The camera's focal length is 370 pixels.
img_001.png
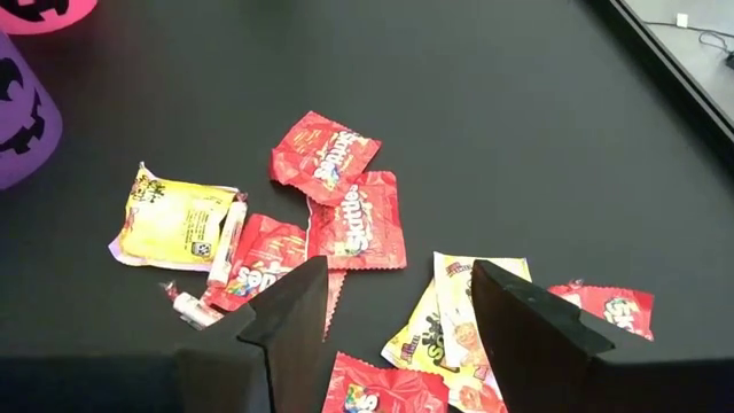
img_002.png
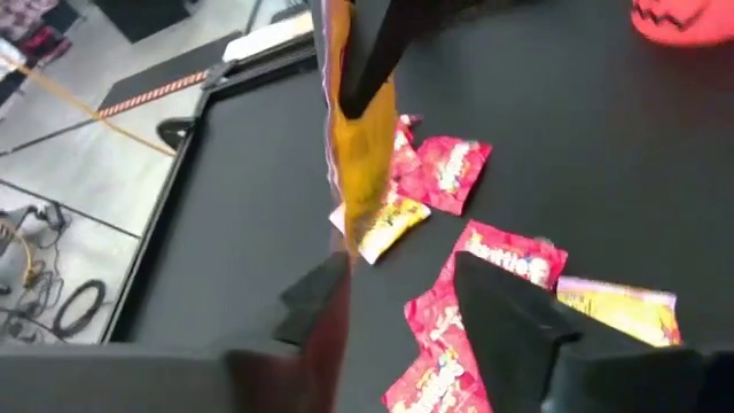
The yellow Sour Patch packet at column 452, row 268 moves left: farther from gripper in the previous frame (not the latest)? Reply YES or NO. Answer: NO
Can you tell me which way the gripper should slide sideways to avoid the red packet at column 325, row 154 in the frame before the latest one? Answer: Right
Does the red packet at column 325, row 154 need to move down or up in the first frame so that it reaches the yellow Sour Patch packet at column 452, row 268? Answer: Down
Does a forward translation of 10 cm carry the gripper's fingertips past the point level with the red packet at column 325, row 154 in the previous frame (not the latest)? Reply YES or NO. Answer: NO
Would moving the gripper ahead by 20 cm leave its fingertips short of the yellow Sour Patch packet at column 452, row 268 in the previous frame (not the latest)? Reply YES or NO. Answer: NO
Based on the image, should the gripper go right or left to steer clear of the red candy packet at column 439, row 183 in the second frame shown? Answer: Left
